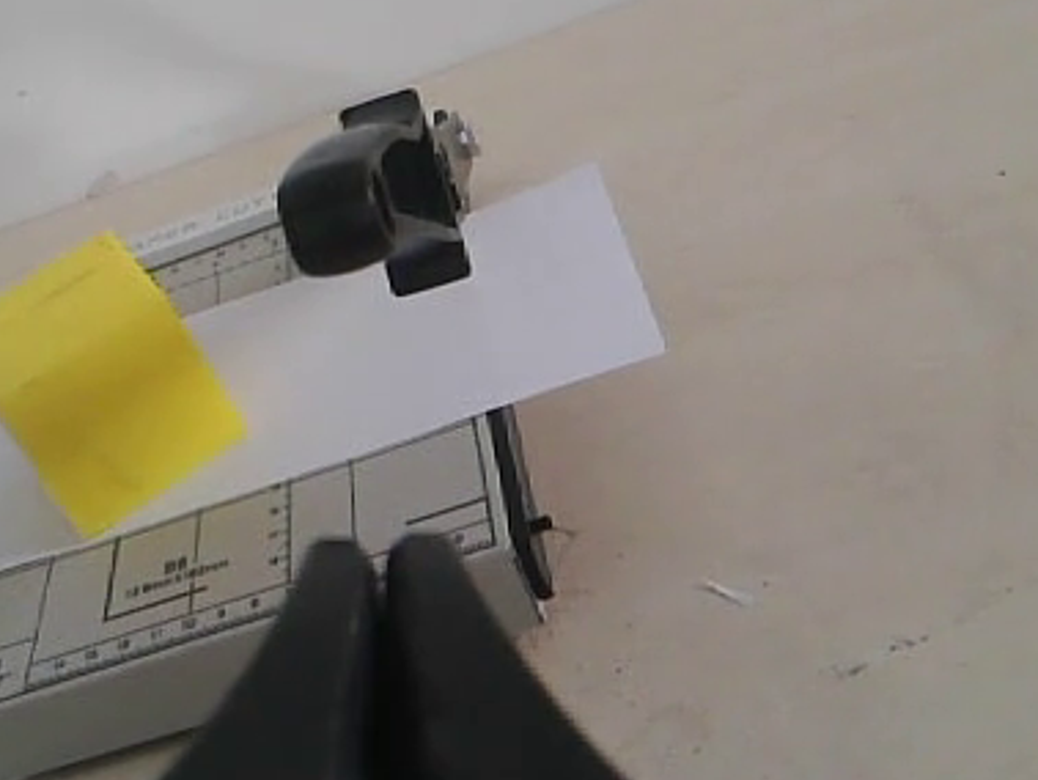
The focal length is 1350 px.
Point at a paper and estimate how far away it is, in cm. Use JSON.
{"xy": [81, 355], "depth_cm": 39.9}
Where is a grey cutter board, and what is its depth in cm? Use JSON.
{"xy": [105, 646], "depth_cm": 38.5}
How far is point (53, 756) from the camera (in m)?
0.396
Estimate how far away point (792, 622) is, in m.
0.352
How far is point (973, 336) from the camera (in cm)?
40.5
